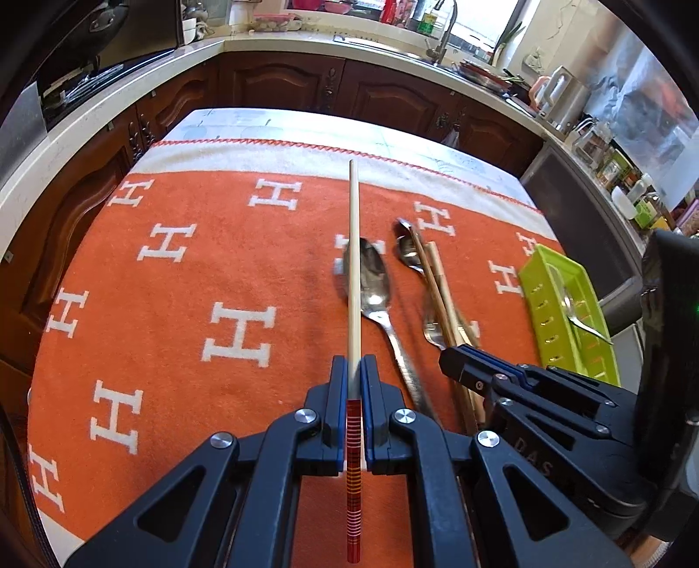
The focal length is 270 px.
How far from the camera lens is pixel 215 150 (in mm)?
268

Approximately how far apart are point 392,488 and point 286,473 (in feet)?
0.412

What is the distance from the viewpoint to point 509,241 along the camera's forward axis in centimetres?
30.9

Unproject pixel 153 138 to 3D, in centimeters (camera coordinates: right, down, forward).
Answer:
(-36.2, -29.5, 33.6)

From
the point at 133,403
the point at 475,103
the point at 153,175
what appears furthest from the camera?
the point at 475,103

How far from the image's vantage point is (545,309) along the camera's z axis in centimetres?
22.7

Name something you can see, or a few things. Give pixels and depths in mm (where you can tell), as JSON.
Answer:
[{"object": "orange cloth", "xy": [175, 306], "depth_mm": 168}, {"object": "pale chopstick", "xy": [354, 262]}]

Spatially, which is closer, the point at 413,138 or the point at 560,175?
the point at 413,138

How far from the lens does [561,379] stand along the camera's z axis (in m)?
0.113

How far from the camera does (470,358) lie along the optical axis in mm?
142

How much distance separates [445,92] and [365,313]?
785 millimetres

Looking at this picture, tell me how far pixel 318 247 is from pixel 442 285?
0.109 m

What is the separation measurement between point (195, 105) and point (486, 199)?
67.7cm

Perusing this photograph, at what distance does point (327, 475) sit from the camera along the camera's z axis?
0.219 ft

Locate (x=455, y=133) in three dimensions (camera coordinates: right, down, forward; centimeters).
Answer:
(34.8, -52.9, 70.5)

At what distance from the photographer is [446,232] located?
0.914 ft

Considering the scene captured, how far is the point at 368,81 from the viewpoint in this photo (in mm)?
579

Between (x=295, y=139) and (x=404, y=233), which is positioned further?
(x=295, y=139)
